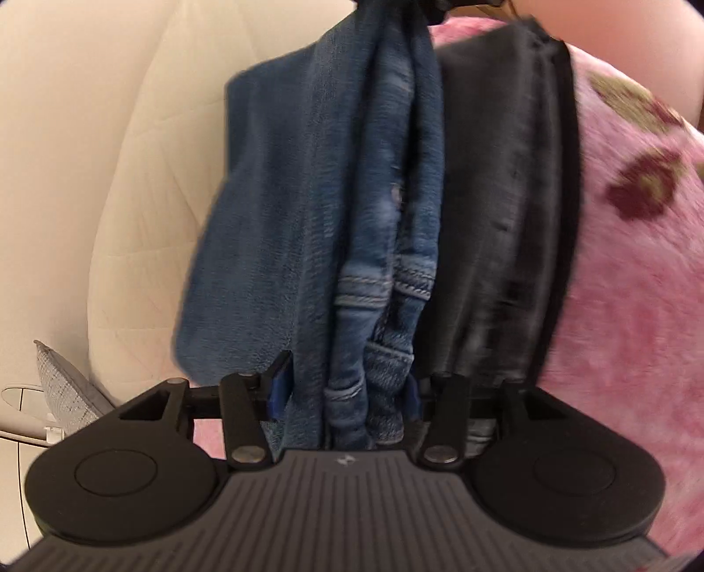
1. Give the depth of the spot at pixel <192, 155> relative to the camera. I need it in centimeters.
The depth is 35.2cm.
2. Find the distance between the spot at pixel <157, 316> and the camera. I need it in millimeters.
The spot at pixel <157, 316> sits about 524mm away.
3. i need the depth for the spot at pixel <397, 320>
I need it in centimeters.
10.7cm from the camera.
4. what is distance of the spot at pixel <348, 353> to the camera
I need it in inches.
Close to 4.1in.
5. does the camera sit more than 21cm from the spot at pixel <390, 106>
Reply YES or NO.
NO
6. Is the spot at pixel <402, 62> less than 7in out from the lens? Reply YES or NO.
YES
